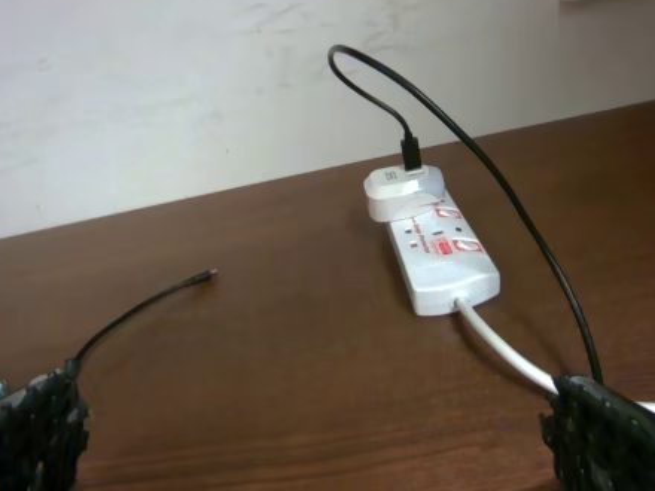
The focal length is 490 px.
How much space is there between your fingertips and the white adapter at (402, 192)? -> About 0.336 meters
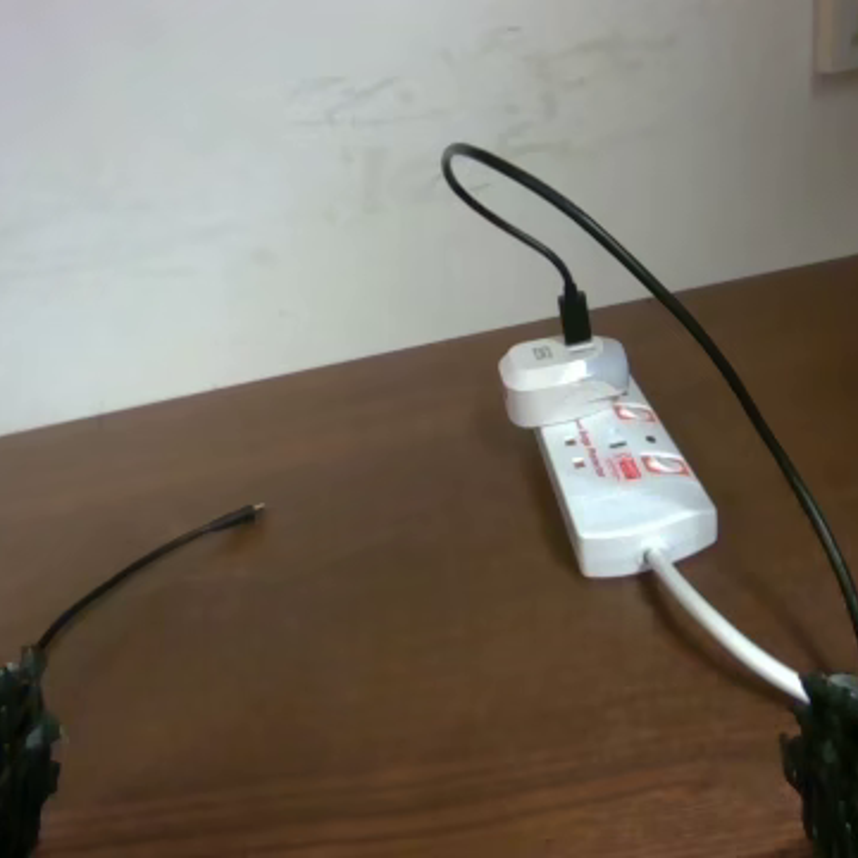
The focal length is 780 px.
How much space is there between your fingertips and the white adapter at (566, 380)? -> About 0.337 meters
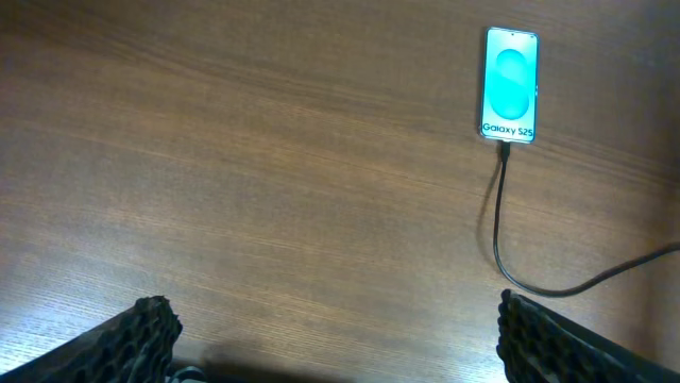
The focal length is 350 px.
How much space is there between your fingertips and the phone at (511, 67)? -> About 0.449 meters
